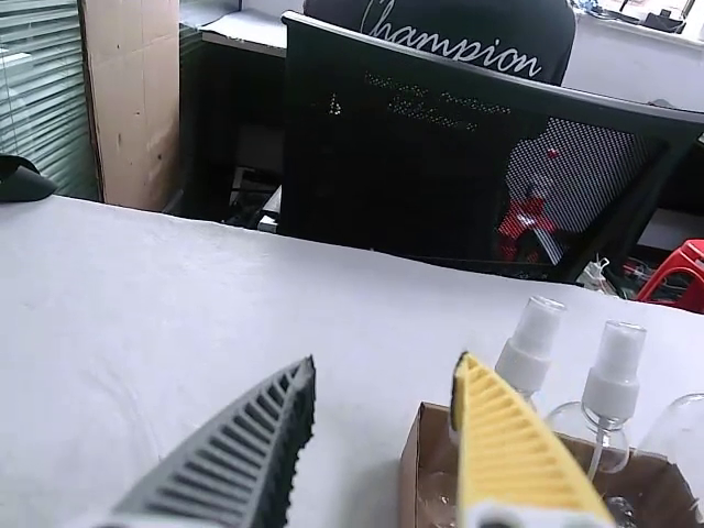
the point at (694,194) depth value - 219 cm
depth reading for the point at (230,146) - 183 cm
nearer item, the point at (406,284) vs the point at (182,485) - the point at (182,485)
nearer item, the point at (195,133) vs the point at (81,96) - the point at (81,96)
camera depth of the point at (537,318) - 22 cm
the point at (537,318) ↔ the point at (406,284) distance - 28 cm
